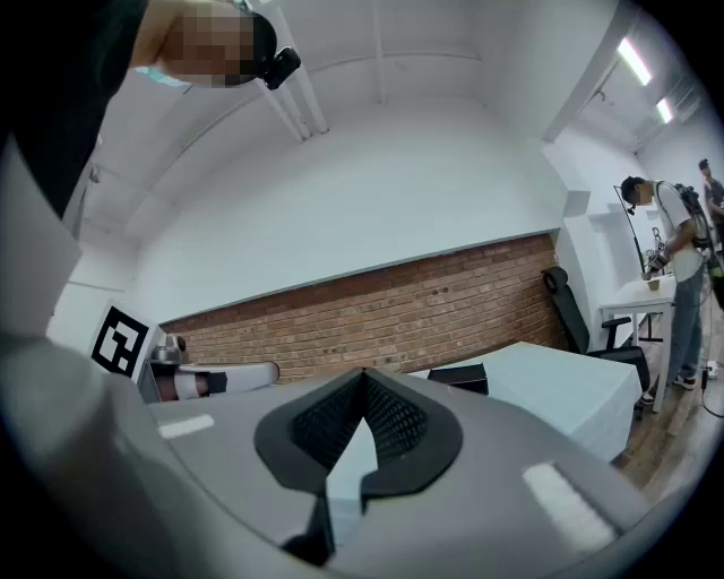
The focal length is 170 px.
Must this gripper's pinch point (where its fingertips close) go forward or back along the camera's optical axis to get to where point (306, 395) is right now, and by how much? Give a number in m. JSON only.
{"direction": "back", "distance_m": 0.040}

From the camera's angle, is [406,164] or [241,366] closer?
[241,366]

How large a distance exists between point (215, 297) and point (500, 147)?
2683mm

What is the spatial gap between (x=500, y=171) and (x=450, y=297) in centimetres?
104.8

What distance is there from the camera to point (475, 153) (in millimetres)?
985

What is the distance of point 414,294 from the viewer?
1.050 metres

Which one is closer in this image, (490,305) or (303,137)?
(490,305)

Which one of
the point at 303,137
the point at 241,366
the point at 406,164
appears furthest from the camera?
the point at 303,137

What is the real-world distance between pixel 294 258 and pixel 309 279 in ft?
0.621

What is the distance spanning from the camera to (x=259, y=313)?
3.915 ft

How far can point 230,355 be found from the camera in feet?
3.890

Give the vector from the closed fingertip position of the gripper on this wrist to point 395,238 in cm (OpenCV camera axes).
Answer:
(17.8, -33.0, 87.7)

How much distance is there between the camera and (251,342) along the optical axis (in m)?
1.171

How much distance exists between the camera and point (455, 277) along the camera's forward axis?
1.026 meters

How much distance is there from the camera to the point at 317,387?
0.076 m

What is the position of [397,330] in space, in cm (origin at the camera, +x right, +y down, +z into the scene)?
(19.4, 28.7, 103.1)

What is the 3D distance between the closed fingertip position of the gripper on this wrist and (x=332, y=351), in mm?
1061

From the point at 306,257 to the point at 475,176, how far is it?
51.05 inches

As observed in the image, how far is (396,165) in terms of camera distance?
1.057 metres

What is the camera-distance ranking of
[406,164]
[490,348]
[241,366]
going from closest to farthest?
[241,366], [490,348], [406,164]

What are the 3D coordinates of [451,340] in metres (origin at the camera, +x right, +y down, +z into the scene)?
(0.532, 0.351, 0.971)

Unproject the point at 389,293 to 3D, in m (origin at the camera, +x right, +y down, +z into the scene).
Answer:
(0.147, 0.056, 1.073)

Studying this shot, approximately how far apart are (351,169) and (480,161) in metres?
0.977

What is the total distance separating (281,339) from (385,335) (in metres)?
0.750

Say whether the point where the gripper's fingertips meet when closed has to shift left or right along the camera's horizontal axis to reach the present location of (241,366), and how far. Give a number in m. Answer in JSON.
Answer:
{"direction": "left", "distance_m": 0.118}

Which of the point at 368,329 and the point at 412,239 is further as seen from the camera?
the point at 368,329

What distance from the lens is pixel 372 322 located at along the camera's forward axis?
1062mm
